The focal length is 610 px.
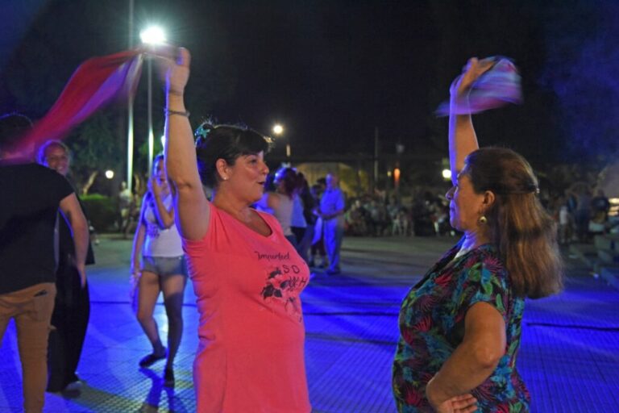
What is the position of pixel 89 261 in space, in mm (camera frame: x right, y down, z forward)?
(-1847, 463, 5090)

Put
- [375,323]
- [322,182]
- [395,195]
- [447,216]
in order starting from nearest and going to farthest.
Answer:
1. [375,323]
2. [322,182]
3. [447,216]
4. [395,195]

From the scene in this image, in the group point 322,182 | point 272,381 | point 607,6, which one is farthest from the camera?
point 322,182

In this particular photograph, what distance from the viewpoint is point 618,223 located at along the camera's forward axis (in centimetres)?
1510

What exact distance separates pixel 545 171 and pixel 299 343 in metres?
25.3

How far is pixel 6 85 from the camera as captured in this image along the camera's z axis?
2472 centimetres

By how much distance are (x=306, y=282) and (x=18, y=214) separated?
6.35 ft

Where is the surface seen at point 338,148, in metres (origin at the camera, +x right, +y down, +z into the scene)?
(2.28, -4.52, 47.00)

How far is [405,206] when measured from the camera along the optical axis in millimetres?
24266

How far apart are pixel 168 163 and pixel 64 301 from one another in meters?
3.26

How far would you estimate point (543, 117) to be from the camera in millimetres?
18531

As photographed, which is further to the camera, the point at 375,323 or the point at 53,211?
the point at 375,323

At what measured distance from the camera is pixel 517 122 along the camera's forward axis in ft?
61.9

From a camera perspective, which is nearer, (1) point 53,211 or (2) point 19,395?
(1) point 53,211

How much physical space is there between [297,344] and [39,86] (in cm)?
2522

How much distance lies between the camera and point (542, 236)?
6.91 ft

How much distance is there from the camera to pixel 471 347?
187 centimetres

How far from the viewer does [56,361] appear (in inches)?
189

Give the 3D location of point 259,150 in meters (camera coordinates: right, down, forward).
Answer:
(-0.21, -0.23, 2.51)

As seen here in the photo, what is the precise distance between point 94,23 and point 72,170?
26.0 ft

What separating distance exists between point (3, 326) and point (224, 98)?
27.2m

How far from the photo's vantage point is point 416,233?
22.7 meters

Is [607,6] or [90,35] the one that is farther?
[90,35]
